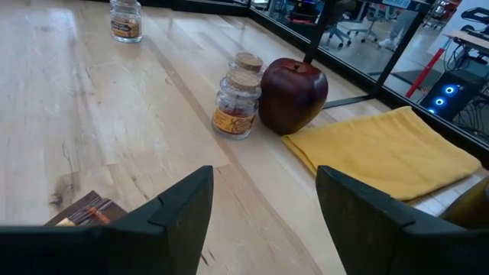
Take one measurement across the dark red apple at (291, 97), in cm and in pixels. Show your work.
Physical size ≈ 7.5 cm
Edge pixels: (281, 134), (301, 62)
Size in the image = √((301 − 281)² + (134 − 62)²) = 75 px
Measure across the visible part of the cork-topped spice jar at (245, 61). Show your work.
Physical size ≈ 3.0 cm
Edge pixels: (234, 59), (262, 65)
Size in the image = √((262 − 234)² + (65 − 59)²) = 29 px
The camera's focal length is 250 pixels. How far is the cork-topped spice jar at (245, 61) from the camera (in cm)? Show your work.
Distance = focal length × physical size ÷ size in the image = 250 × 3.0 ÷ 29 = 25.9 cm
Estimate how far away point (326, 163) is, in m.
0.242
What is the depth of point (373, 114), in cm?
36.7
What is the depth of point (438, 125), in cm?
35.0
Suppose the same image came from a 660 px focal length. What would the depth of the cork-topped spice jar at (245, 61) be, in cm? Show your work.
Distance = focal length × physical size ÷ size in the image = 660 × 3.0 ÷ 29 = 68.3 cm
